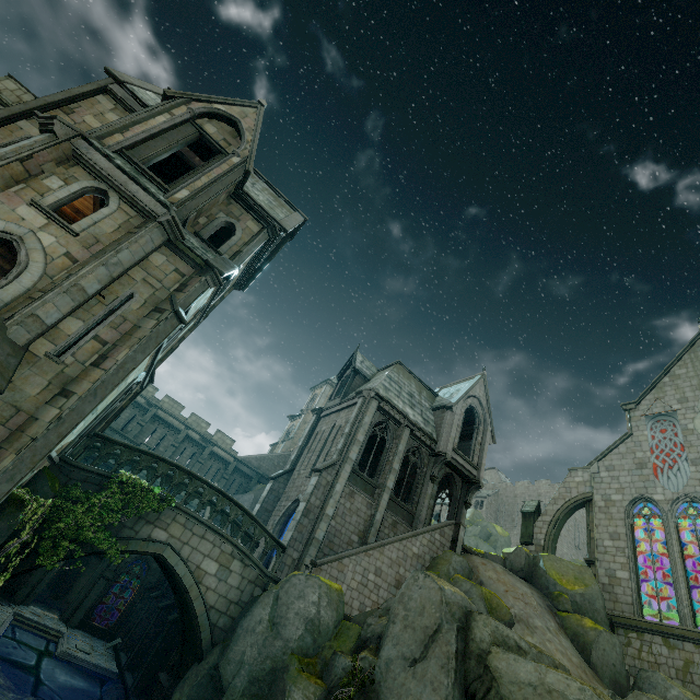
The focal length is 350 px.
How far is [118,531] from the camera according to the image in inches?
473

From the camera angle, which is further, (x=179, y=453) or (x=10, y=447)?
(x=179, y=453)

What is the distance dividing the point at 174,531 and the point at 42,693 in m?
9.17

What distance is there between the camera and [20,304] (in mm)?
9523

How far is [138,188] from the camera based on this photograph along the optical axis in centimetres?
1239

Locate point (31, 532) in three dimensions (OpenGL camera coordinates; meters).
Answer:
(-8.74, -4.99, -9.59)

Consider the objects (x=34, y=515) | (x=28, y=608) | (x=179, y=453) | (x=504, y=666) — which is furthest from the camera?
(x=179, y=453)

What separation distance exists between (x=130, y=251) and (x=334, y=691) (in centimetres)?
1495

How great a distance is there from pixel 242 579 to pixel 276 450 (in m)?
33.8

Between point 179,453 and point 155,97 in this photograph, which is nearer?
point 155,97

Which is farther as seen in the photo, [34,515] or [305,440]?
[305,440]

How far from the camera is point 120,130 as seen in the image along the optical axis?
13.0 meters

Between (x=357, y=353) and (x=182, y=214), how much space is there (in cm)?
2038

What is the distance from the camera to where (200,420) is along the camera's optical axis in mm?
34906

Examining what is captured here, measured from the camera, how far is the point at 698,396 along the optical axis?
23.3 m

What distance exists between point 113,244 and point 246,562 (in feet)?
41.6

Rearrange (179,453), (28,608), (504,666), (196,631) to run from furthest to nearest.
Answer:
(179,453)
(28,608)
(196,631)
(504,666)

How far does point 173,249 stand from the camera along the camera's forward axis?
13.1 meters

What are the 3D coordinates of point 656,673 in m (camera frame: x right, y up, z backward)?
(13.78, -14.52, -15.72)

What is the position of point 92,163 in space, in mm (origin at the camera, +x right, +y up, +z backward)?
(-8682, 6286, -11797)

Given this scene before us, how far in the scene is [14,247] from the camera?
32.7 ft

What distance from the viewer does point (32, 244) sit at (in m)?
10.2

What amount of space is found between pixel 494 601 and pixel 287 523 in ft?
42.2
